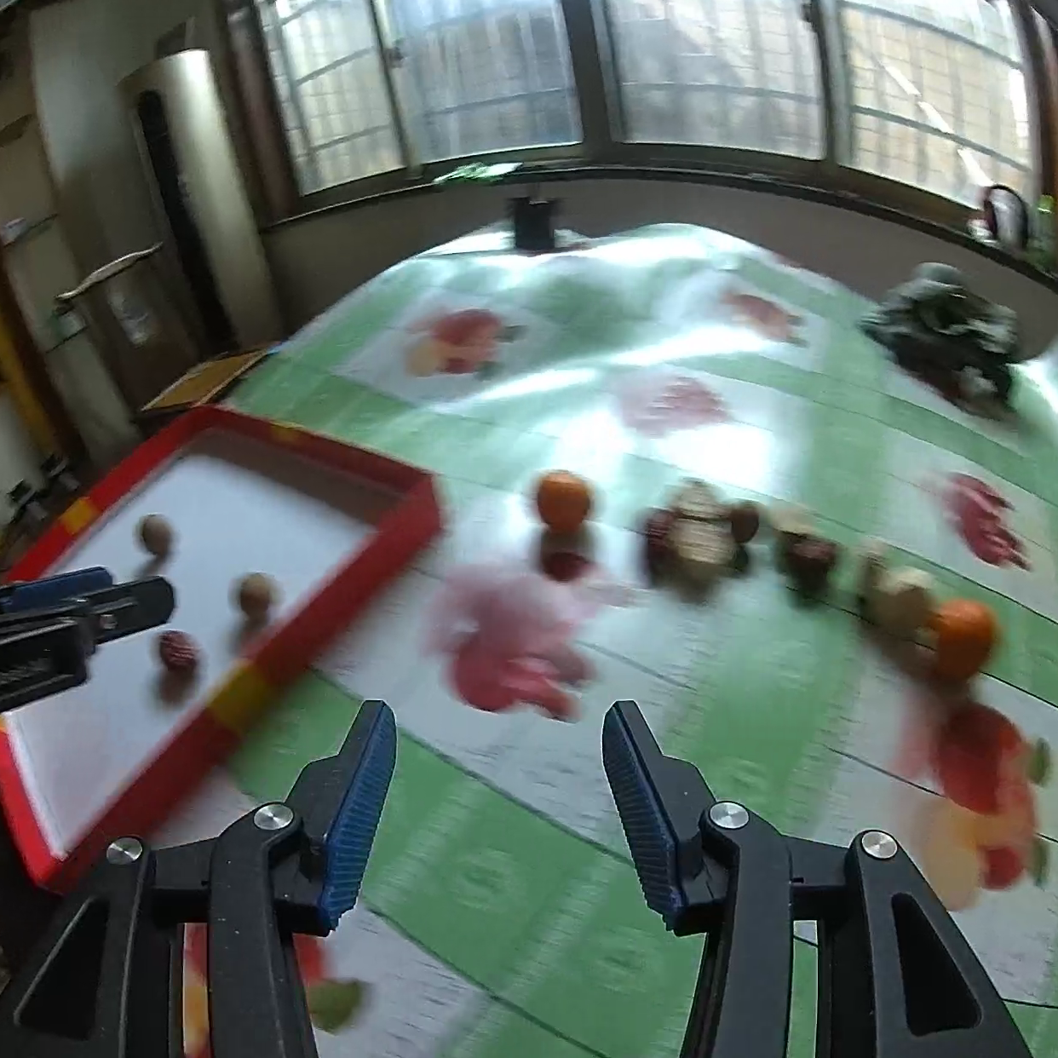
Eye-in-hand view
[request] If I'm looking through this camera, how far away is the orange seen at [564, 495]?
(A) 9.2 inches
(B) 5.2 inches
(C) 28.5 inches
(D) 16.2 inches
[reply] (A)
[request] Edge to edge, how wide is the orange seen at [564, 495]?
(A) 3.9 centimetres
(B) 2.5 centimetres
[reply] (B)
